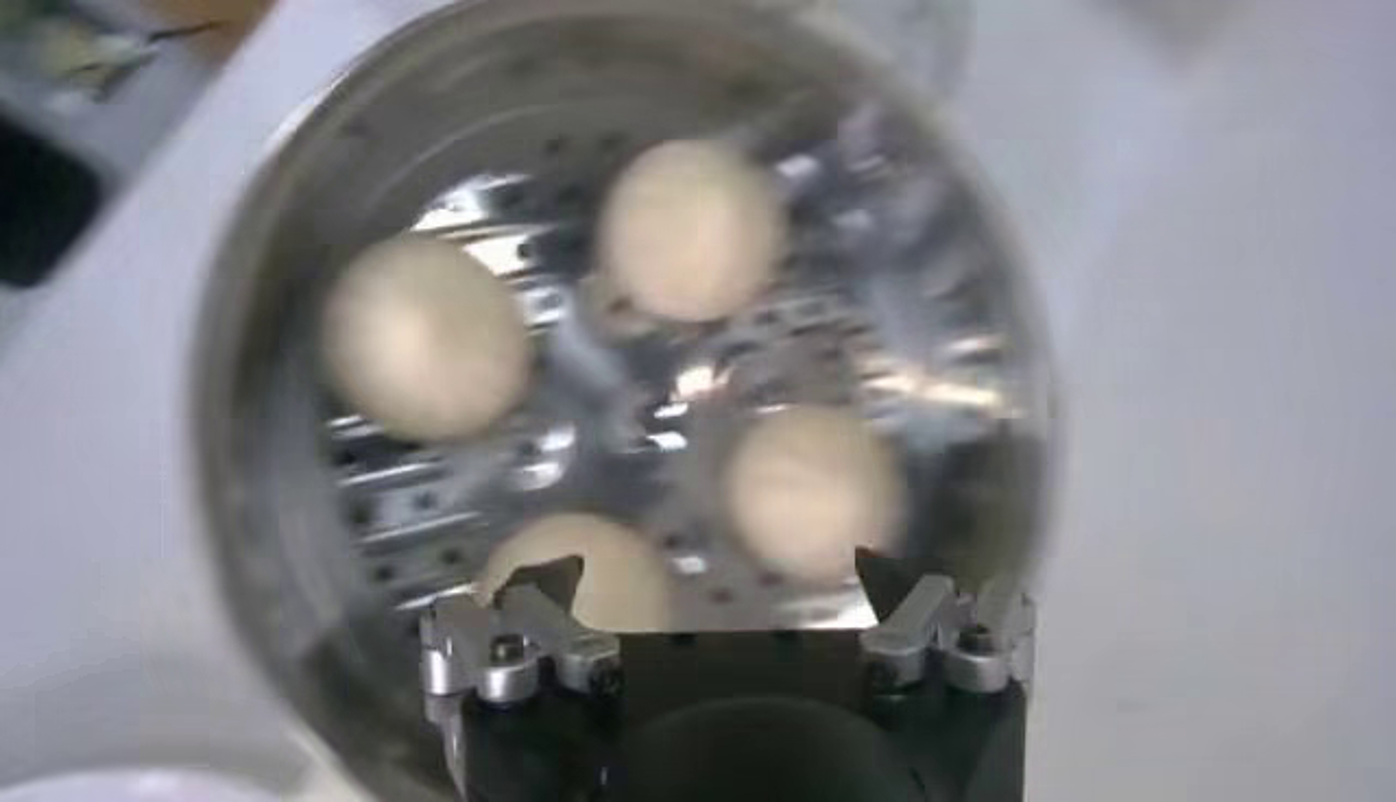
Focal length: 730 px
Operator: Does the baozi fit in 6cm of space side to side? Return a boolean.
Robot: false
Operator: Of the baozi and the steamer, which one is farther from the camera?
Robot: the baozi
Operator: I want to know how far the steamer near [241, 327] is from the baozi near [692, 227].
Robot: 15.8cm
